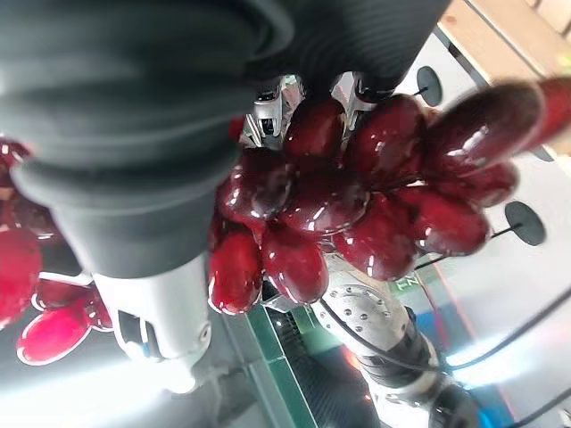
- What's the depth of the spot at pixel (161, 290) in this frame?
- approx. 68 mm
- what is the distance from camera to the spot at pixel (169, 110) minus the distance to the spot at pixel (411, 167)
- approx. -47 mm
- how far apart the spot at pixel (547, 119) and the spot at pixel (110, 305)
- approx. 128 mm
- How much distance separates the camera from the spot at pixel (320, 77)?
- approx. 86 mm
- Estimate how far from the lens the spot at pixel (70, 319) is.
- approx. 143 mm
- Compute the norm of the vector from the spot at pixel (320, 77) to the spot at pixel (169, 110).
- approx. 57 mm
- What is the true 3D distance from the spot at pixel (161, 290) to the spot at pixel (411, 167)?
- approx. 85 mm
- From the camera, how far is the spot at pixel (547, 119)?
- approx. 78 mm
